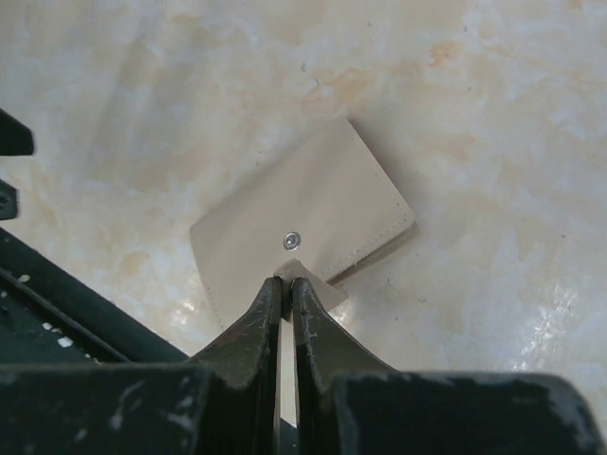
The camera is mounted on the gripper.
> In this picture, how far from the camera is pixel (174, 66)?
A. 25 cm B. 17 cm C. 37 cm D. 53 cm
A
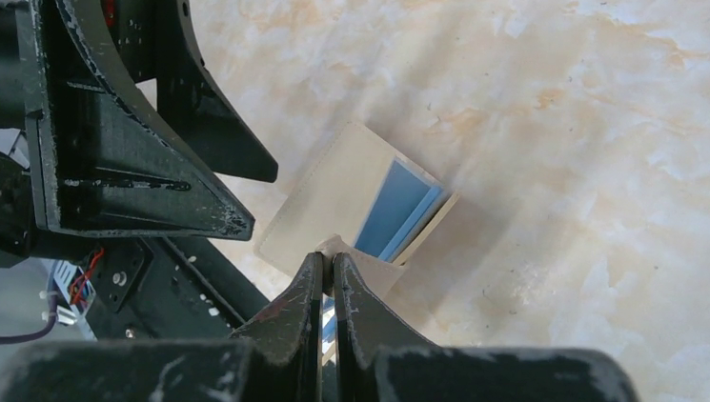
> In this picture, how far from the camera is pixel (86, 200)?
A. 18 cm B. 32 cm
A
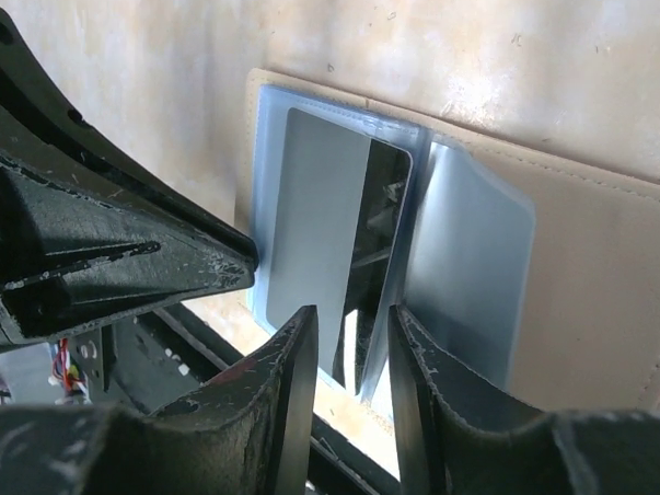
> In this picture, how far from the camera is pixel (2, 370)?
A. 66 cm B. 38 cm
A
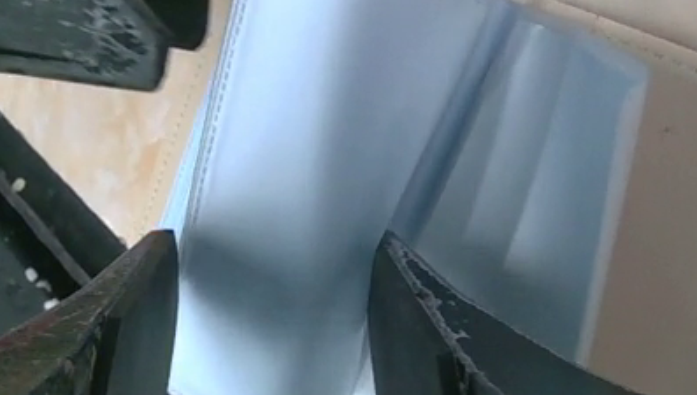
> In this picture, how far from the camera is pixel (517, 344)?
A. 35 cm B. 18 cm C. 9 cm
C
